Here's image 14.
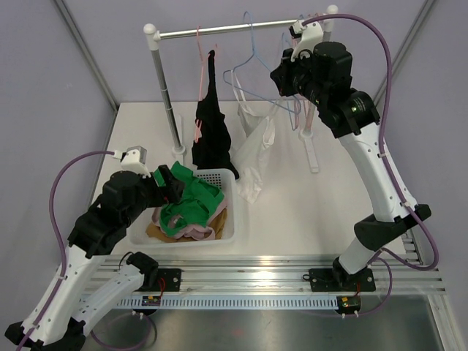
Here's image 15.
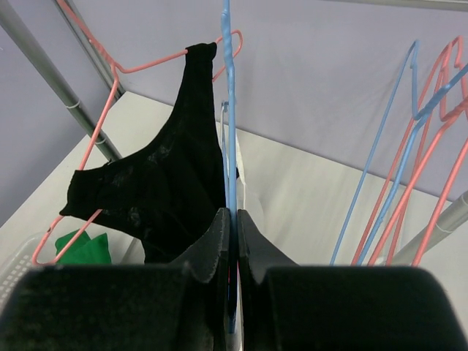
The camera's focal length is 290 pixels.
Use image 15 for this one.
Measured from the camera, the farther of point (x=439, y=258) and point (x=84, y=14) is point (x=84, y=14).
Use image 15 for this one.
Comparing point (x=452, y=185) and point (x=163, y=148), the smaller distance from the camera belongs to point (x=163, y=148).
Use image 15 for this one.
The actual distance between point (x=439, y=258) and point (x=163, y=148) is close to 0.563 meters.
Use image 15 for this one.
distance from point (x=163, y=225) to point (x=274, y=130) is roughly 0.378 meters
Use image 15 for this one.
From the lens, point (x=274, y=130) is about 0.707 meters away.
